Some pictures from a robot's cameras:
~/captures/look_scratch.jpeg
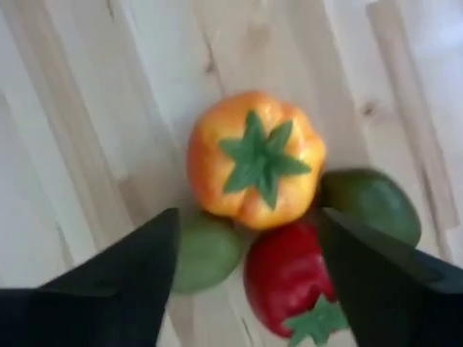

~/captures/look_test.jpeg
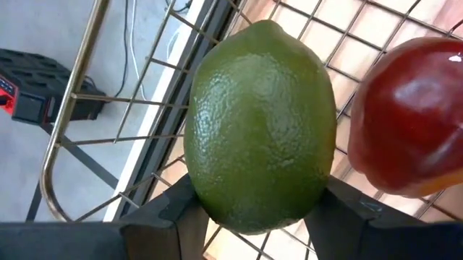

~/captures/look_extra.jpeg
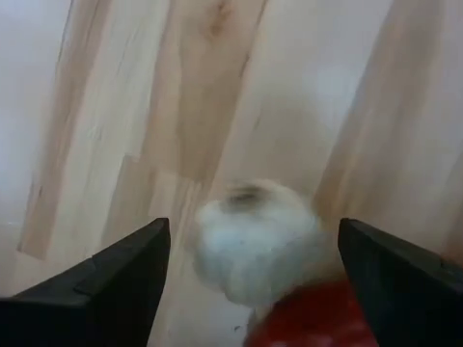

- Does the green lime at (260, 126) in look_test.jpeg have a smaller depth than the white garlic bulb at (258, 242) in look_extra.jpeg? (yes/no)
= yes
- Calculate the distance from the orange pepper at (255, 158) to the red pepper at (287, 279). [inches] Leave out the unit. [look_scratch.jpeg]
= 2.8
